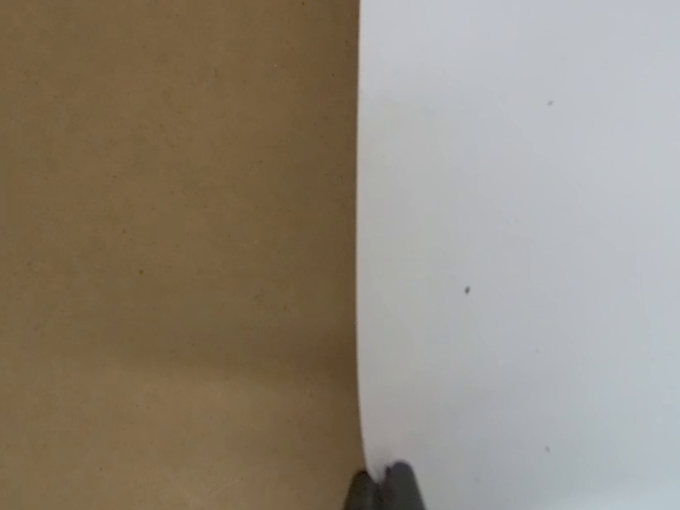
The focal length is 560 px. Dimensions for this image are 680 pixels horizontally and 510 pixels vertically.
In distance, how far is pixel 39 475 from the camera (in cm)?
16.6

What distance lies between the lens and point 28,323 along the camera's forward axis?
16.2 cm

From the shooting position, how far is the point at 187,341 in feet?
0.51

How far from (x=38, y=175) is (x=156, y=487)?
8.5 centimetres

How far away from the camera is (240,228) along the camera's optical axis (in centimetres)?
15.1

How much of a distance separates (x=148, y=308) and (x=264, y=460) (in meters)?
0.05

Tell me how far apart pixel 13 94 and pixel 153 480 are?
0.10 m

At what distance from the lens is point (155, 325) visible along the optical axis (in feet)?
0.52

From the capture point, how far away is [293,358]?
0.15 metres

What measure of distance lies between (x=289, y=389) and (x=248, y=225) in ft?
0.14

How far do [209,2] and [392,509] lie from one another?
12.2 centimetres

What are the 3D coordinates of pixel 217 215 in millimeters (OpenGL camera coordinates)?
(-32, 11, -151)

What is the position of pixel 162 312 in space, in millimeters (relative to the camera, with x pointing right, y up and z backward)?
(-47, -13, -156)

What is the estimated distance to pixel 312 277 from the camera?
0.489 ft

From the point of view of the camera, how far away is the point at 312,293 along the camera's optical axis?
0.15m

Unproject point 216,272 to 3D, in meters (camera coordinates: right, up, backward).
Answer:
(-0.032, -0.003, -0.153)

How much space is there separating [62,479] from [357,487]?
0.353 feet

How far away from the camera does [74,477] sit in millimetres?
165
